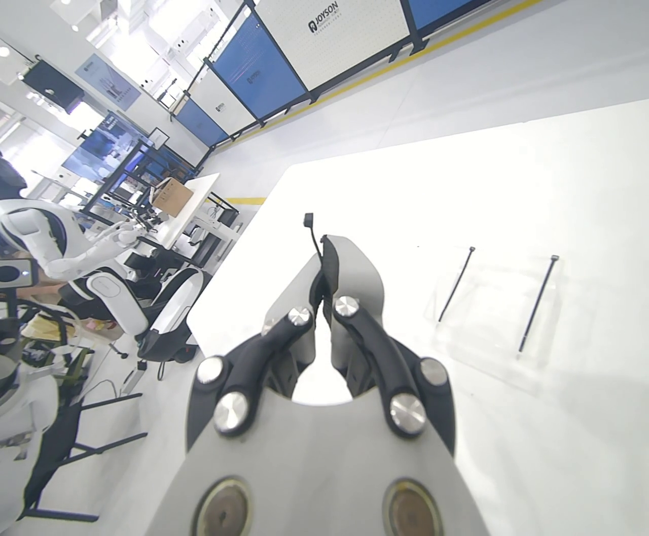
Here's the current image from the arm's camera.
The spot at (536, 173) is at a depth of 29 centimeters.
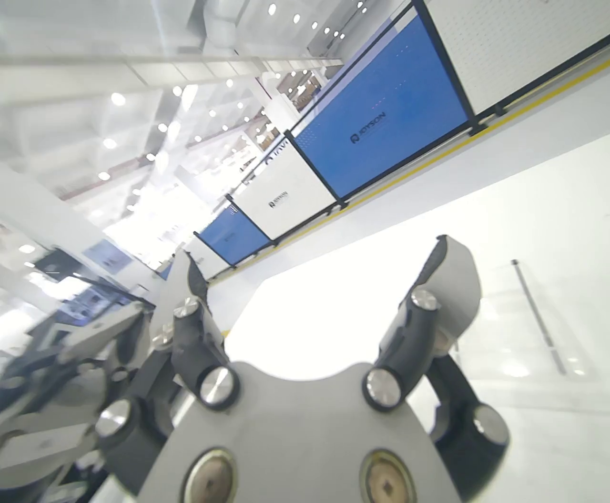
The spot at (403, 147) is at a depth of 189 centimeters.
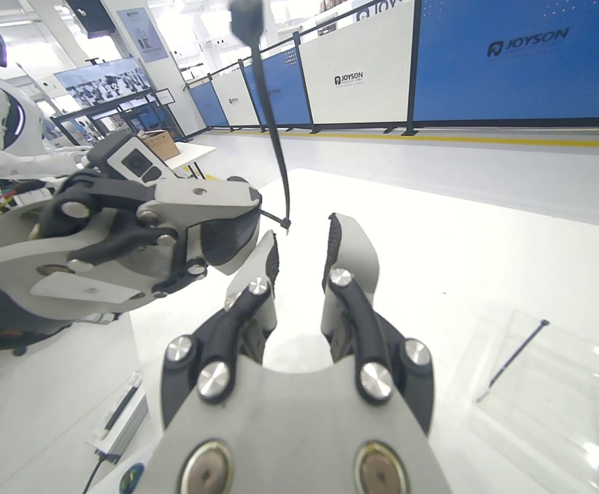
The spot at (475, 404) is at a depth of 20 centimeters.
